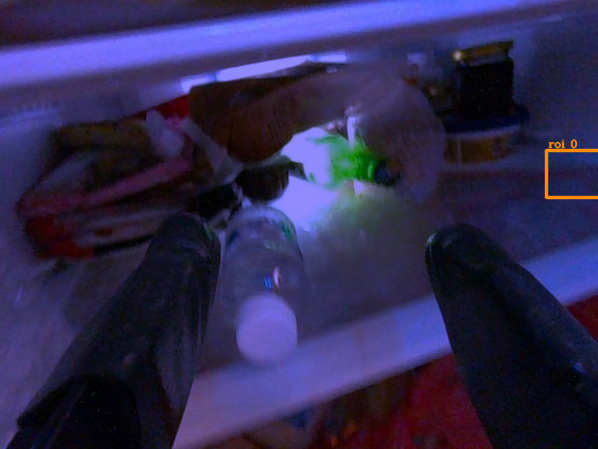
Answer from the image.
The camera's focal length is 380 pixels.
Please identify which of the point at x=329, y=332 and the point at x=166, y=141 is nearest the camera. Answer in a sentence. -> The point at x=329, y=332 is nearer.
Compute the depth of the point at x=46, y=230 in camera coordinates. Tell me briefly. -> Maybe 30.8 centimeters.
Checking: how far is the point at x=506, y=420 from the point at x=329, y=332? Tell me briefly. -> Estimated: 15.1 centimeters.
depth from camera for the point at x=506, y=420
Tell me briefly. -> About 6.9 centimeters.
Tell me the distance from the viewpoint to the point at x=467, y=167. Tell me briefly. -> About 43.7 centimeters from the camera.
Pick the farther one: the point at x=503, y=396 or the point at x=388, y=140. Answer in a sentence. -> The point at x=388, y=140 lies farther out.
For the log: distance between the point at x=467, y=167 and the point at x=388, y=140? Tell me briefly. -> Somewhere around 11.3 centimeters.
